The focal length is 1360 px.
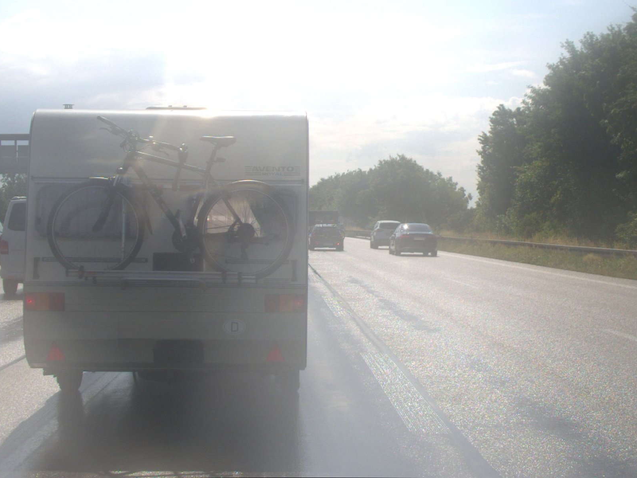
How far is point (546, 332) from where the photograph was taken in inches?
749

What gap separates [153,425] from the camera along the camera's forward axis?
1004cm

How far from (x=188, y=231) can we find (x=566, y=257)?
134ft

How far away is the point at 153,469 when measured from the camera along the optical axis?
8313 mm

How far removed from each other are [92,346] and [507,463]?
3.21m

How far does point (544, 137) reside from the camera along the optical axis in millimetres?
72629

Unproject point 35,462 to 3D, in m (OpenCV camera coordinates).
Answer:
(-1.77, 1.39, 8.50)

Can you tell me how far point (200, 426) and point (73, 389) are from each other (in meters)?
0.99

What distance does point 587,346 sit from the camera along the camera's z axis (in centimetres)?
1707

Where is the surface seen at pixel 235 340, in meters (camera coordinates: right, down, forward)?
(-0.61, 0.74, 9.99)

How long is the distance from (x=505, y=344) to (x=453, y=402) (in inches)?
224

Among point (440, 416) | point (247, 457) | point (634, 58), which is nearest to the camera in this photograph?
point (247, 457)

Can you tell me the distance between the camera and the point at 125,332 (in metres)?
9.95

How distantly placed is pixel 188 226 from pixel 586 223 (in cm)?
5134

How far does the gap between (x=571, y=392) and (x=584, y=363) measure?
2.76m

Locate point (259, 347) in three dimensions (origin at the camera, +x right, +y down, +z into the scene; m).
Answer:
(-0.43, 0.79, 10.05)

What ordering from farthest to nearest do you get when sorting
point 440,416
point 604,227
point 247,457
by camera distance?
point 604,227 > point 440,416 > point 247,457

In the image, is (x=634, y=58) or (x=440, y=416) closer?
(x=440, y=416)

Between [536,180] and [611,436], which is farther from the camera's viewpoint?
[536,180]

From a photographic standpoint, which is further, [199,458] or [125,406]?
[125,406]

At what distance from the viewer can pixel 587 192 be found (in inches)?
2490

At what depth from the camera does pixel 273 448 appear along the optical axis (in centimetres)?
965

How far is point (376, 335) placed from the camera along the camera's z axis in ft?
59.9
